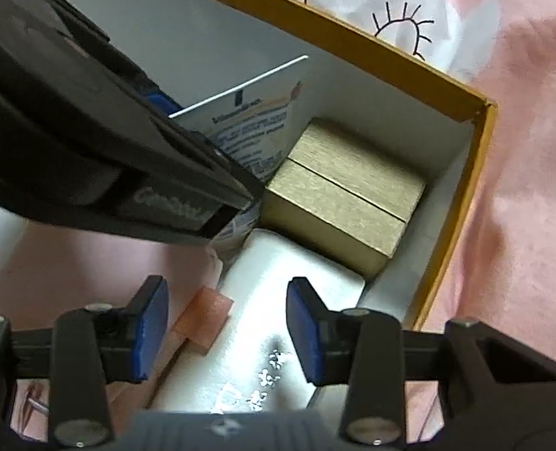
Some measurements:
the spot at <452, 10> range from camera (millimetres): 277
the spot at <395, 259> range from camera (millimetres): 201
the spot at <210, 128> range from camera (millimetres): 159
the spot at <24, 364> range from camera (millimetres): 83
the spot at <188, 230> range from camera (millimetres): 115
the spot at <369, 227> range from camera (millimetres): 200
